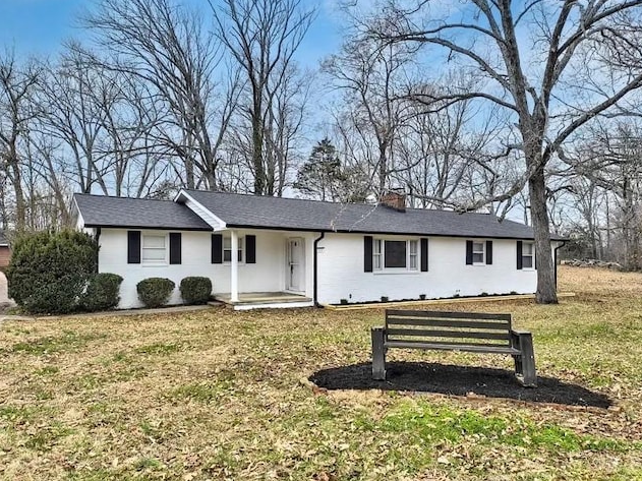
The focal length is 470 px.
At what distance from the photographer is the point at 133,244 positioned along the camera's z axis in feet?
48.6

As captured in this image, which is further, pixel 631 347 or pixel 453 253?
pixel 453 253

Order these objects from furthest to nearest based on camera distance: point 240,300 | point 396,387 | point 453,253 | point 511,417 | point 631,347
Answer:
point 453,253, point 240,300, point 631,347, point 396,387, point 511,417

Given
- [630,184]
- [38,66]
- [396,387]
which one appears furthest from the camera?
[38,66]

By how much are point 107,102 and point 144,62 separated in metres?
3.47

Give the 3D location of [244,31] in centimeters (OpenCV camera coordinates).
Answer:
(-493, -1353, 3012)

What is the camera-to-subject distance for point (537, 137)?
514 inches

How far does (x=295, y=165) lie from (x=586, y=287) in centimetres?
1887

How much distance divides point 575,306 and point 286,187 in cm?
2047

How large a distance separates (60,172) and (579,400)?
101 feet

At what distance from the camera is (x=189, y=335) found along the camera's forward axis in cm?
1023

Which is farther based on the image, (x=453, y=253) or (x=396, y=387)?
(x=453, y=253)

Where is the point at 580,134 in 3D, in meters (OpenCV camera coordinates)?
(7.49, -3.06, 13.47)

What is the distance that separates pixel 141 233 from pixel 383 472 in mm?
13026

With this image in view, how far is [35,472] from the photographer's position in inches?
153

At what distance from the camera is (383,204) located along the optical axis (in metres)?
20.7

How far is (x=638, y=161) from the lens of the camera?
34.0ft

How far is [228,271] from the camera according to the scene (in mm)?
16723

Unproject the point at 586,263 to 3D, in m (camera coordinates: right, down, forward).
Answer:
(21.17, 1.87, 37.20)

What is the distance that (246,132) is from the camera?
3133 centimetres

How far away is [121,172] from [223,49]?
10396mm

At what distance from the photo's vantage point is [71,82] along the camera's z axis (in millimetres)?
28662

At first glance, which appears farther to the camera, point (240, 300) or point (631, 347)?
point (240, 300)
